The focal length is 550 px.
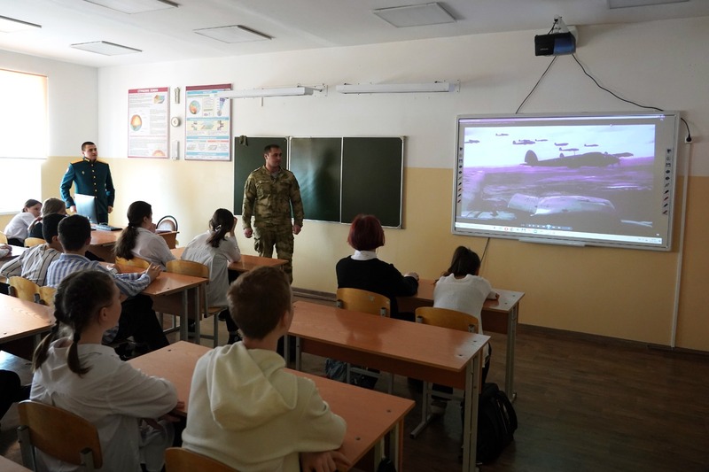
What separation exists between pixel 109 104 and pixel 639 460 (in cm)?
763

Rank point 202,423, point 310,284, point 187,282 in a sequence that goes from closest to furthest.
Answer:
point 202,423 < point 187,282 < point 310,284

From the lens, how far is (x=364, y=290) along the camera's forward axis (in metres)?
3.30

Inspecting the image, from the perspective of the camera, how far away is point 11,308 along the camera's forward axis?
2898 mm

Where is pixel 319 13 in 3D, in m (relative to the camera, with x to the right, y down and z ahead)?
(-0.29, -1.86, 4.62)

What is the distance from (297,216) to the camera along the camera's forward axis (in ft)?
19.4

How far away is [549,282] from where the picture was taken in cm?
507

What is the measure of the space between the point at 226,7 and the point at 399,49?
71.3 inches

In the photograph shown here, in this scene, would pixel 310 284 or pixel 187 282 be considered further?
pixel 310 284

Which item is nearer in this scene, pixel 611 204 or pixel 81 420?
pixel 81 420

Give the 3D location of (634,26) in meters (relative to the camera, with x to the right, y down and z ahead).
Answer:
(2.32, -1.73, 4.56)

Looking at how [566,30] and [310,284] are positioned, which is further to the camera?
[310,284]

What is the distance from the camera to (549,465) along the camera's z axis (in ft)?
9.24

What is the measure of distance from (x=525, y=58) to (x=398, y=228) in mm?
2019

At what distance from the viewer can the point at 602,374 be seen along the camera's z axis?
4.11 meters

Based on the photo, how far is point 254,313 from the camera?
4.90ft

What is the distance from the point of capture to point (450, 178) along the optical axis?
541cm

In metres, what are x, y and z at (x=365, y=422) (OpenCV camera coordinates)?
(0.03, 0.59, 1.73)

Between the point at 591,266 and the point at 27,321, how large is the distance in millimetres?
4296

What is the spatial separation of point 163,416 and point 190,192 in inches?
219

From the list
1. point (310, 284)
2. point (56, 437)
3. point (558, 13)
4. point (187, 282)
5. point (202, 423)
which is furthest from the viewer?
point (310, 284)

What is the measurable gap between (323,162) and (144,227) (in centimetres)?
245

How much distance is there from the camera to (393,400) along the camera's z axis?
6.19ft
